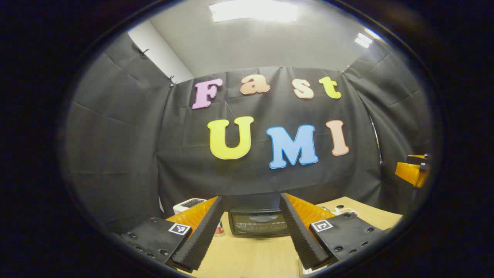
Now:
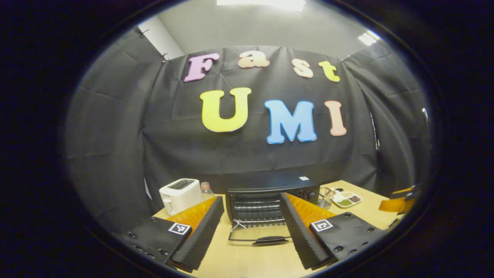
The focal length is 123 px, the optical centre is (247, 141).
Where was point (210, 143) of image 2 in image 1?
[218, 168]
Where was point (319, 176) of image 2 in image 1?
[321, 195]
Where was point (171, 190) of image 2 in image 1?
[183, 208]
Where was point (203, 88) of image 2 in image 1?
[210, 117]
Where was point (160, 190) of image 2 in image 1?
[174, 207]
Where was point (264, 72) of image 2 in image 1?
[265, 97]
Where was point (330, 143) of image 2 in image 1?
[332, 162]
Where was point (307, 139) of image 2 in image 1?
[308, 162]
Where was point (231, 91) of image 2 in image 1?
[235, 120]
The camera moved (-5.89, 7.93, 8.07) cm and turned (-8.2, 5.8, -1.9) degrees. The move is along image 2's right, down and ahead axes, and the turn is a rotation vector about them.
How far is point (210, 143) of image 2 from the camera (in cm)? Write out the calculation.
Same point in image 1: (218, 168)
Lens distortion: too large to triangulate
Estimated depth ≈ 77.4 cm
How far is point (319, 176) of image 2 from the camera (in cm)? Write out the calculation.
Same point in image 1: (321, 195)
Lens distortion: too large to triangulate
Estimated depth ≈ 76.6 cm
